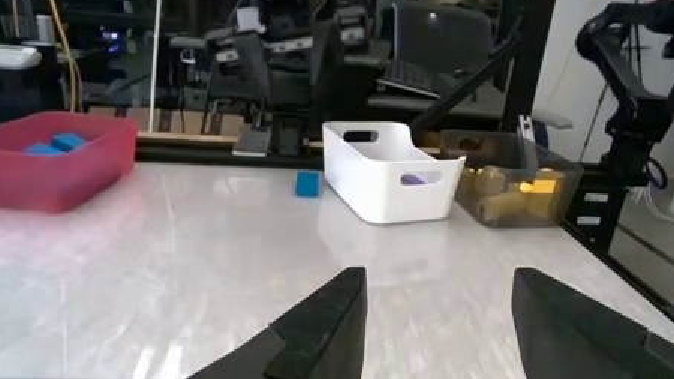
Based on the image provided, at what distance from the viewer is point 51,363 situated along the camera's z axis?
332 mm

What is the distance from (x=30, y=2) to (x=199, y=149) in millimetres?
1919

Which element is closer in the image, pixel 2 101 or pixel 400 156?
pixel 400 156

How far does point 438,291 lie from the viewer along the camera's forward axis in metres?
0.451

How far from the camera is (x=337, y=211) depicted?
0.626 m

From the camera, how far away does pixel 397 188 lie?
0.569 metres

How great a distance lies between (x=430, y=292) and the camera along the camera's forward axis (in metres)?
0.447

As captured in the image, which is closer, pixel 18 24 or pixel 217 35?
pixel 217 35

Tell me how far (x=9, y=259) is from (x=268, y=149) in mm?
398

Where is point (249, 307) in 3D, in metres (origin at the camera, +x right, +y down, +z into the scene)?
(-0.072, 0.099, 0.411)

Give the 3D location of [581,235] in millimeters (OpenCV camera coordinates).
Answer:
(318, 60, 599)

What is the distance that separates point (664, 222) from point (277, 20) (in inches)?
127.99

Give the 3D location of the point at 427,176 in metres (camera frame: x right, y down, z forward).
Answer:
(0.111, -0.016, 0.583)

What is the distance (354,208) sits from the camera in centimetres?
62.8

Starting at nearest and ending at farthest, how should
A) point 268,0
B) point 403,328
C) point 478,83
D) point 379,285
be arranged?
point 403,328 → point 379,285 → point 268,0 → point 478,83

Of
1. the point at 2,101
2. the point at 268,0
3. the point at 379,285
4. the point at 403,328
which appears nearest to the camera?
the point at 403,328

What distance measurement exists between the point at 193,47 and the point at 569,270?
3.074ft

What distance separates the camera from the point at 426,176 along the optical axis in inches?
22.91

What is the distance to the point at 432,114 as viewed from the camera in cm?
82.7

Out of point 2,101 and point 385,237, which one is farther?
point 2,101

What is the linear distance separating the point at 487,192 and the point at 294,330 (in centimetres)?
57.0

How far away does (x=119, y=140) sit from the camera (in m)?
0.654

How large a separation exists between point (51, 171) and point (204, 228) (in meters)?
0.165
